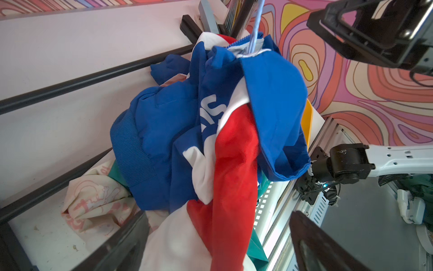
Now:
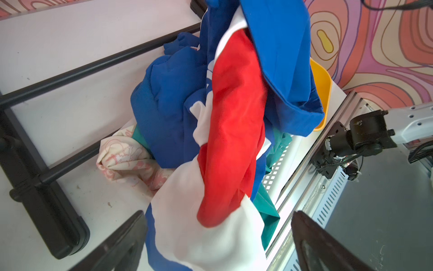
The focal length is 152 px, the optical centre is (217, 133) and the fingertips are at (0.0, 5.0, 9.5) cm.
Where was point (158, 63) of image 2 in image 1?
[145, 96]
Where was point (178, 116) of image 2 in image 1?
[166, 155]
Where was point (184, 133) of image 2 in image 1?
[172, 175]
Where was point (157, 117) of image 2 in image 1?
[140, 155]
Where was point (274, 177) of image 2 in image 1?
[262, 212]
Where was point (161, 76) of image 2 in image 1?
[148, 113]
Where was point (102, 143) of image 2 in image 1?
[71, 185]
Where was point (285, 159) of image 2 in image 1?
[272, 191]
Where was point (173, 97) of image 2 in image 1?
[161, 136]
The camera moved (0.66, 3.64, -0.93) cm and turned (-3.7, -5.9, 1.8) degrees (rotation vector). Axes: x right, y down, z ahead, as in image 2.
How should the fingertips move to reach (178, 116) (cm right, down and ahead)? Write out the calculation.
Same point in image 1: (166, 155)
Lens distortion: small, but non-square pixels can throw off triangulation
Estimated depth ≈ 20.0 cm
Right of the camera ≈ -5.1 cm
Down from the camera ≈ -2.0 cm
From the fingertips = (right, down, depth) − fingertips = (-5.1, -2.0, 20.0) − (0.0, 5.0, 9.5) = (-5.1, -7.0, 10.5) cm
Between the fingers? no
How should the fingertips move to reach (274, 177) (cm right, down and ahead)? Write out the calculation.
Same point in image 1: (262, 212)
Lens distortion: small, but non-square pixels can throw off triangulation
Estimated depth ≈ 28.0 cm
Right of the camera ≈ 10.6 cm
Down from the camera ≈ 7.7 cm
From the fingertips = (right, down, depth) − fingertips = (10.6, 7.7, 28.0) − (0.0, 5.0, 9.5) = (10.6, 2.7, 18.5) cm
Between the fingers? no
